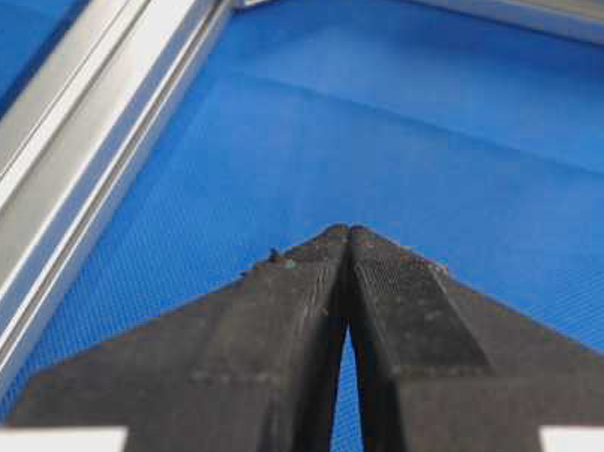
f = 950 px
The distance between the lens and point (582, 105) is 12 inches.
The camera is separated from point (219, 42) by 12 inches.
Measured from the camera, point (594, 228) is 10 inches away.
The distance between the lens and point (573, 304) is 10 inches.
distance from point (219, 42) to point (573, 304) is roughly 6 inches
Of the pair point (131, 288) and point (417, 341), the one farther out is point (131, 288).
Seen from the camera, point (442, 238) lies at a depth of 10 inches.
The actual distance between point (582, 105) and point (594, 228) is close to 2 inches.
